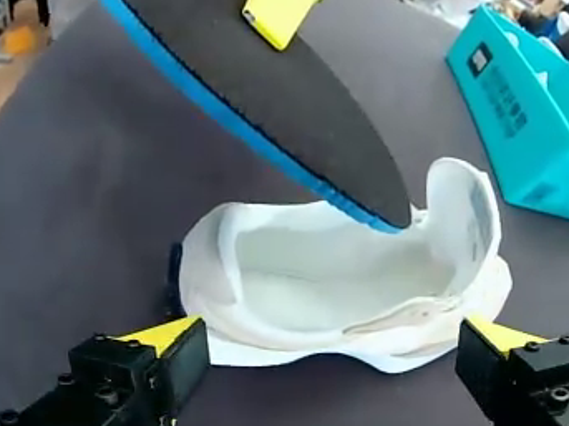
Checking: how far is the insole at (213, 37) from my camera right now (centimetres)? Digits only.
8.1
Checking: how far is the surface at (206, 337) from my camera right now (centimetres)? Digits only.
10.8
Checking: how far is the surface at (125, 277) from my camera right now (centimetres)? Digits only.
24.8
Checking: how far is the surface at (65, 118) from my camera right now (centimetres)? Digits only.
30.2
